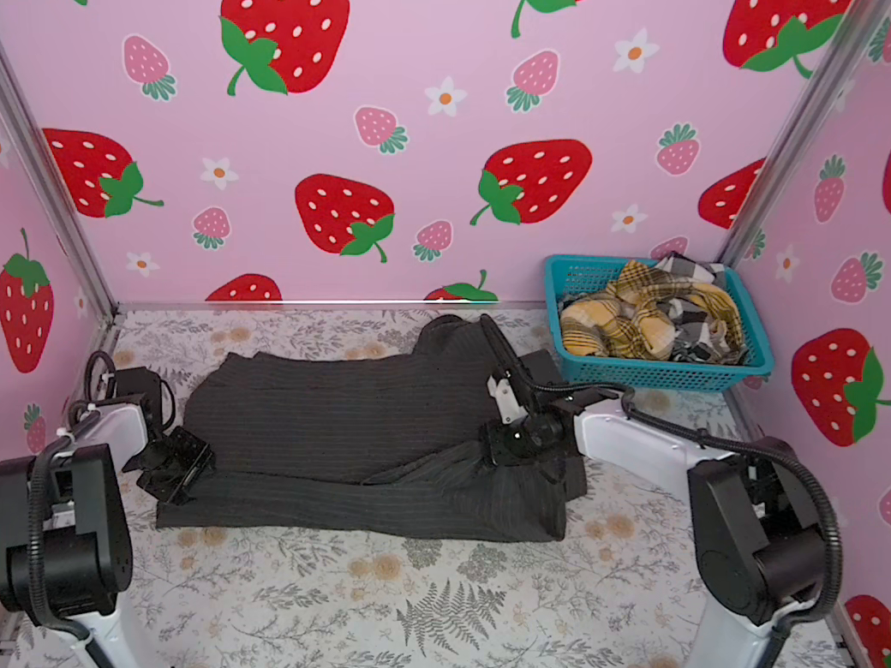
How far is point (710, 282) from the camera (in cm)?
112.0
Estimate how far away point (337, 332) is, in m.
1.19
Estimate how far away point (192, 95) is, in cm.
94.9
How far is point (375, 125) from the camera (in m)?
0.99
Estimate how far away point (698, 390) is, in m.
1.09
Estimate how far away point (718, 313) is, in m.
1.09
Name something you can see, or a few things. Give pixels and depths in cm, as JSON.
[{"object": "yellow plaid shirt in basket", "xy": [623, 320], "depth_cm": 107.3}, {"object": "grey white shirt in basket", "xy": [696, 337], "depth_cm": 100.7}]
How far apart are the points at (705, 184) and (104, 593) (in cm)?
109.0
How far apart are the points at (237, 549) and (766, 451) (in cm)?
69.2
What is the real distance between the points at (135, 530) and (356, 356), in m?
0.47
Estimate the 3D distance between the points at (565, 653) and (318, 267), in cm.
76.8
